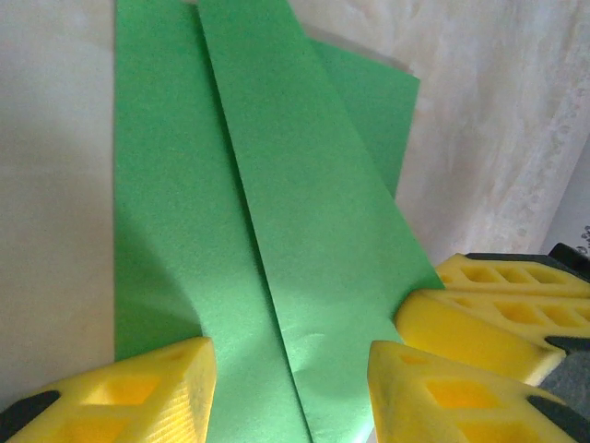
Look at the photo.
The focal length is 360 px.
1. How far apart are the spot at pixel (106, 401) and the paper @ (277, 232) in real space, point to point, in m? Reply in plain English.
The distance is about 0.05 m.
2. How far apart are the spot at pixel (357, 311) and the spot at pixel (135, 89) in real space, point to point, in m? Reply in plain English.
The distance is about 0.09 m.
3. How far apart are the spot at pixel (124, 169) and the spot at pixel (391, 374) in real space, point to point, in m? Reply in plain English.
The distance is about 0.07 m.
4. How far apart are the spot at pixel (584, 239) and the spot at pixel (274, 150) in real space, point to point, in m? Reply in plain English.
The distance is about 0.65 m.
5. Does the camera see the spot at pixel (391, 374) at a greater distance than the paper @ (277, 232)?
no
6. What's the depth of the spot at pixel (357, 311) in this frame, in m? Reply in plain English.
It's roughly 0.12 m from the lens.
